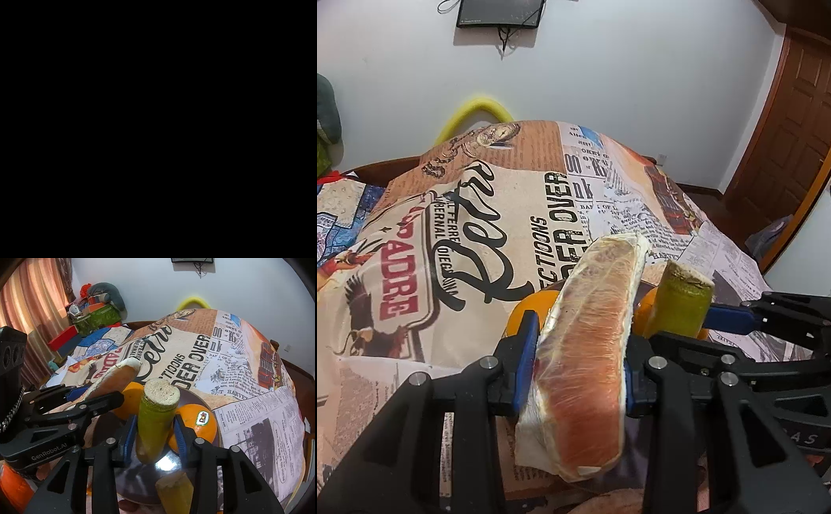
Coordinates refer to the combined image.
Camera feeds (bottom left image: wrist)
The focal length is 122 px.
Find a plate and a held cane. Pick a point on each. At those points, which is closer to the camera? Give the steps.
Plate: pixel (199, 398), depth ≈ 18.4 cm
Held cane: pixel (158, 416), depth ≈ 9.4 cm
Compare the depths: 9.4 < 18.4
Closer to the camera: held cane
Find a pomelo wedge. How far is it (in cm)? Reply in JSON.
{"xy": [116, 380], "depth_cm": 11.3}
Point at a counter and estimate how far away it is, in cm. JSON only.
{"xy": [246, 368], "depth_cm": 23.2}
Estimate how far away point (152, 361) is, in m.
0.307
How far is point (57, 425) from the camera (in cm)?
6.8
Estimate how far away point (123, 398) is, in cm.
12.9
